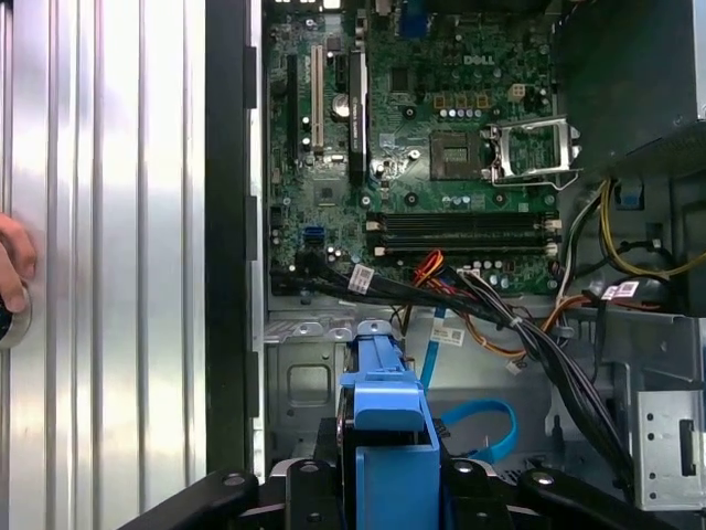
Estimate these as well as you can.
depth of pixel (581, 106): 34 centimeters
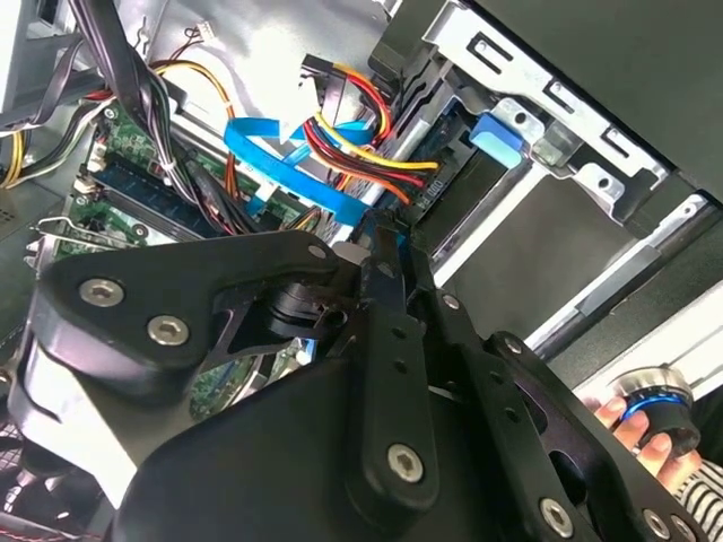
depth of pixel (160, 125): 22 centimeters
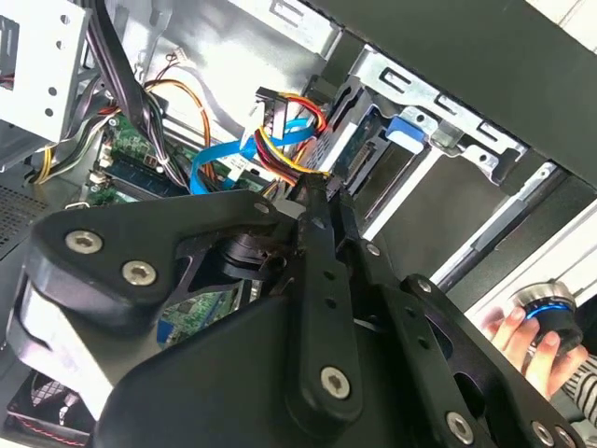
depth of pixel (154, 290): 7 centimeters
